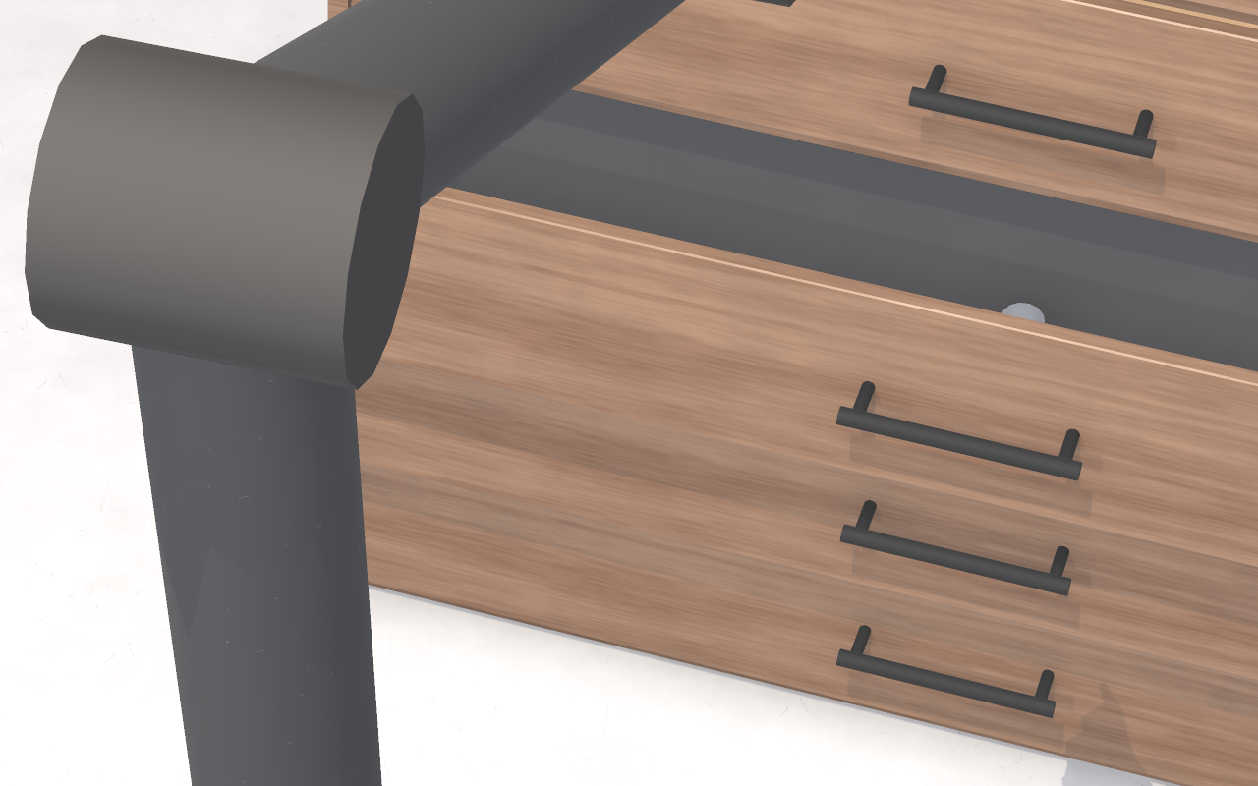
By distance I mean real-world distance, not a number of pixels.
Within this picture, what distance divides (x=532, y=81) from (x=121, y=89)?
0.172 meters

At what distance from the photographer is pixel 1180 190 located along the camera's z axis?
7.628 ft

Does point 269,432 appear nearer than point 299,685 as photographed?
Yes

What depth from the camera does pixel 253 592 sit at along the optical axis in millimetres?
856

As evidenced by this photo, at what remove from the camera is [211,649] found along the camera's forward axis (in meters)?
0.878

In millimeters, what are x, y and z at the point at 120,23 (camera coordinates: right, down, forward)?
(-397, -289, 3193)

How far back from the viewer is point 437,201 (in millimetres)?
2340

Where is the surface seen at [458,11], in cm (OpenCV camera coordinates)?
(-3.8, -8.4, 90.1)

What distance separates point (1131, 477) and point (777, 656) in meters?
0.394

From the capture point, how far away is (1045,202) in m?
2.417

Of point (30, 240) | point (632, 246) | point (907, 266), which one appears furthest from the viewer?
point (907, 266)

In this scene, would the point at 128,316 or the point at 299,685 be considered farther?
the point at 299,685

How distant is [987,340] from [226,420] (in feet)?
4.941

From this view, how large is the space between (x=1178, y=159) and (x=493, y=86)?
145.8 centimetres

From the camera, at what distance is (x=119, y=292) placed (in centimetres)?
77.3

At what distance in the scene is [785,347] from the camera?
2.333 m

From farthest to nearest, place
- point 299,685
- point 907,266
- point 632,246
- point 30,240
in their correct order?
point 907,266 → point 632,246 → point 299,685 → point 30,240

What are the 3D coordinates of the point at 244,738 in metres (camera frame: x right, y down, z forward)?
(-0.085, 0.076, 0.902)

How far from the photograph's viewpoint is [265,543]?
0.842 metres

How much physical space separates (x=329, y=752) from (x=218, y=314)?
17.0cm

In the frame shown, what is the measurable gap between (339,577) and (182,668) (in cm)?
5.4

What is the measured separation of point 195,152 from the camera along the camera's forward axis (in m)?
0.766
